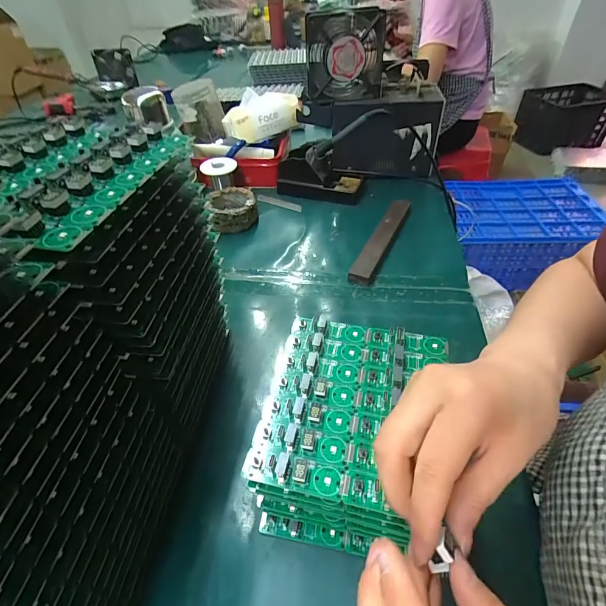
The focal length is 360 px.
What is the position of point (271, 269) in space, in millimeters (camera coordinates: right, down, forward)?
(-46, -48, 518)

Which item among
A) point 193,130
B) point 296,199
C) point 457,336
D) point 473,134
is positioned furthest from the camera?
point 473,134

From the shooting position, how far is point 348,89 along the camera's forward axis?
23.54 inches

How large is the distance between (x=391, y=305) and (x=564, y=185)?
1188 millimetres

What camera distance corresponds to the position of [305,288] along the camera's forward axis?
0.484 m

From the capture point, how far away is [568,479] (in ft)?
0.693

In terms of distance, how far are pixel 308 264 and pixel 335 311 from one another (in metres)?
0.099

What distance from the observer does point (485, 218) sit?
1137 millimetres

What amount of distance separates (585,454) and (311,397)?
0.569 feet

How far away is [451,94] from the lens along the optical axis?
4.049 ft

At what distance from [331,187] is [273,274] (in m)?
0.227

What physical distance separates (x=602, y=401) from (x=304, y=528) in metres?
0.231

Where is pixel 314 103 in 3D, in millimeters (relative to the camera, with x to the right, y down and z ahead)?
(20, -329, 589)

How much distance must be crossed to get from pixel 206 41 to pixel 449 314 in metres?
1.675

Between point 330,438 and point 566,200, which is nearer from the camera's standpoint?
point 330,438

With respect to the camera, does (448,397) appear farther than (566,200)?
No

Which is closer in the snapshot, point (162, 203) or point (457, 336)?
point (162, 203)

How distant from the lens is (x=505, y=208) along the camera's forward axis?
1185mm

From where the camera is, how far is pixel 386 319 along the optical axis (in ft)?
1.458

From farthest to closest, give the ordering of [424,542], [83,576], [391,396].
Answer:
[391,396] → [83,576] → [424,542]

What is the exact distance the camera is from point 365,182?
0.652 meters

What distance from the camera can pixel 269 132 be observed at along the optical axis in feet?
2.204

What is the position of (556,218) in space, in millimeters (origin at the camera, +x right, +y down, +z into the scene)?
(799, -266, 1130)
